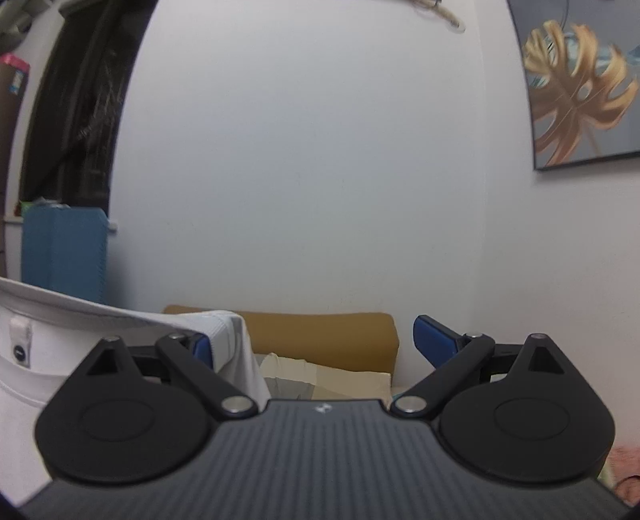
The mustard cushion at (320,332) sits 38.2 inches from the camera.
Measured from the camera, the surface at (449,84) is 40.8 inches away.
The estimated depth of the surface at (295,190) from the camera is 40.9 inches.
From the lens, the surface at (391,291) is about 42.5 inches away.
